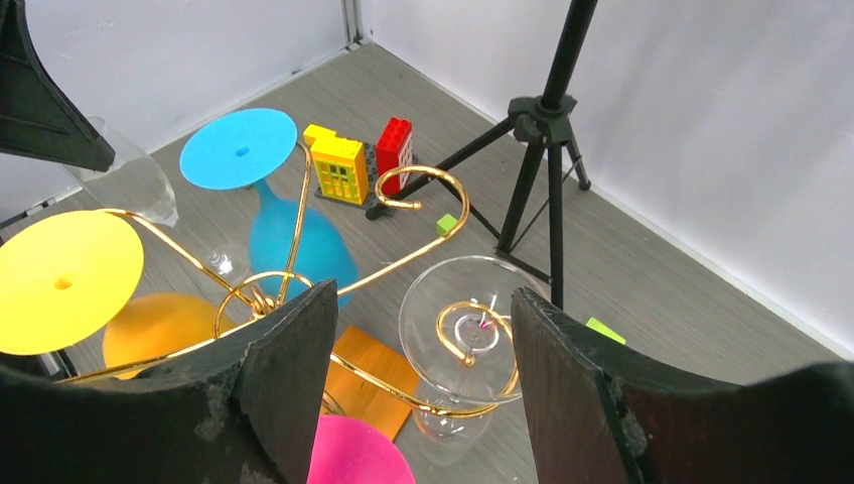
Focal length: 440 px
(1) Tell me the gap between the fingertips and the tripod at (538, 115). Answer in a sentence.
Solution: From the fingertips, the distance to the tripod at (538, 115) comes to 12 inches.
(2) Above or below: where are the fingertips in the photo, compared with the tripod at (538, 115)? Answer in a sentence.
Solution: In the photo, the fingertips are below the tripod at (538, 115).
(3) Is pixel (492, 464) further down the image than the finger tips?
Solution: Yes.
